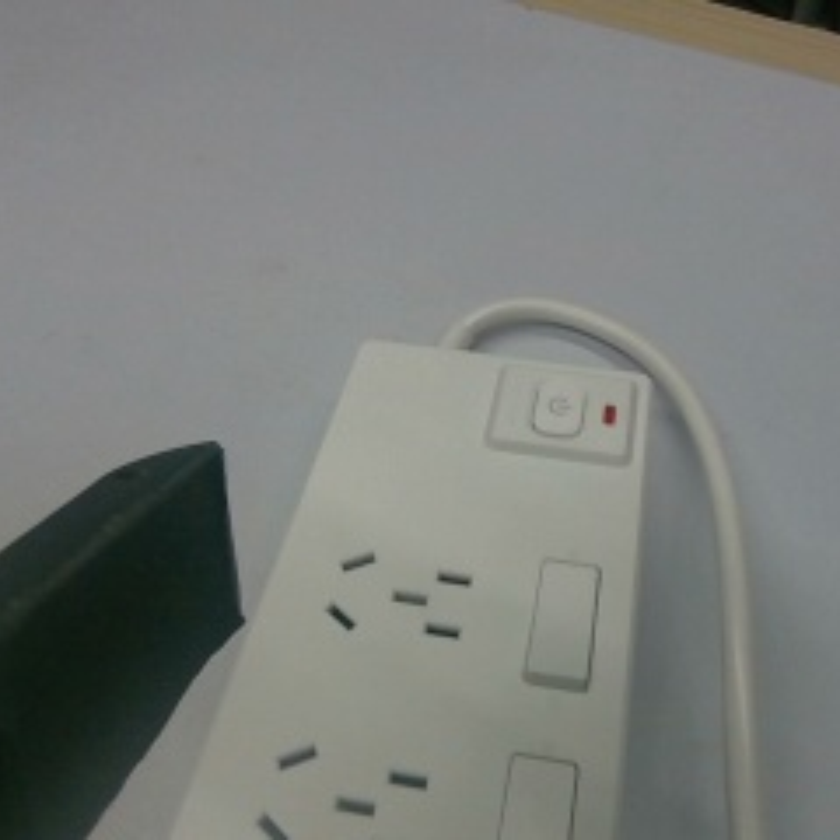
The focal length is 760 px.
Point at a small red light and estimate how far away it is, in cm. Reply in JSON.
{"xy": [610, 418], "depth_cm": 20.1}
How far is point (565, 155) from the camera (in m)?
0.315
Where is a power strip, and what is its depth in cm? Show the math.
Position in the image: (446, 614)
Endpoints: (268, 590), (631, 616)
Apparent span = √((631 − 268)² + (616 − 590)²) = 364 px
Actual span ≈ 8.3 cm
Depth = focal length × actual span ÷ apparent span = 760 × 8.3 ÷ 364 = 17.3 cm
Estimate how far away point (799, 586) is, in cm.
20.2
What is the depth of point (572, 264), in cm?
27.6
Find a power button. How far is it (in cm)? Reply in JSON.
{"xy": [554, 414], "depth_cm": 20.1}
